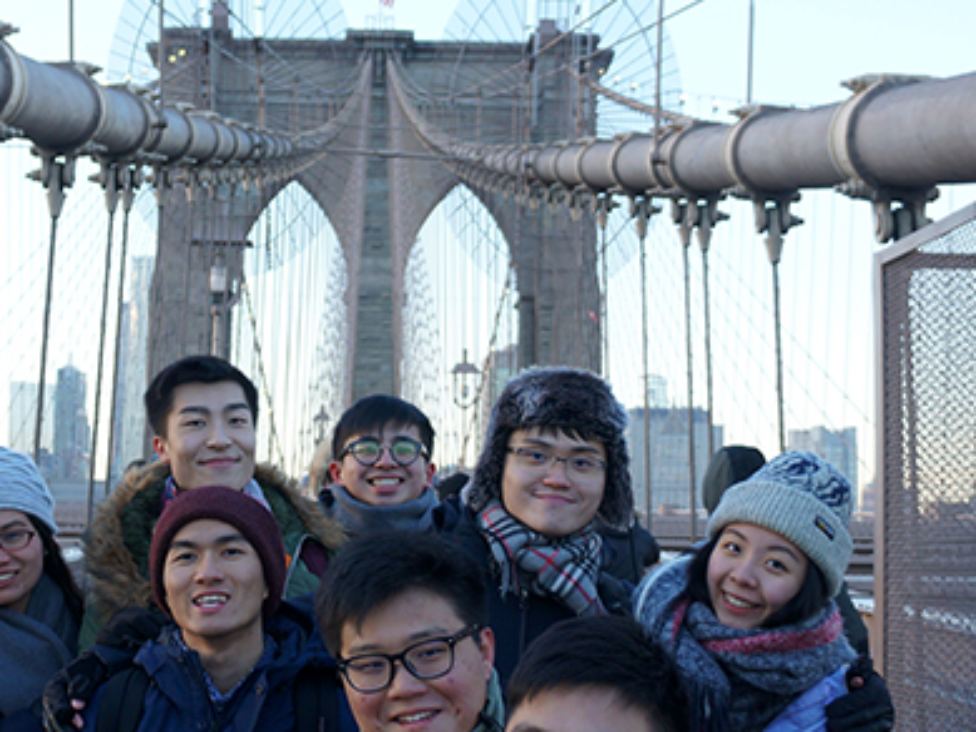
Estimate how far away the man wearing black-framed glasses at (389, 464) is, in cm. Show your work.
Edge pixels: (387, 395), (387, 529)
Actual size ≈ 25.0 cm
Apparent size = 529 − 395 = 134 px
Focal length ≈ 1520 px
Depth = focal length × actual size ÷ apparent size = 1520 × 25.0 ÷ 134 = 283.6 cm
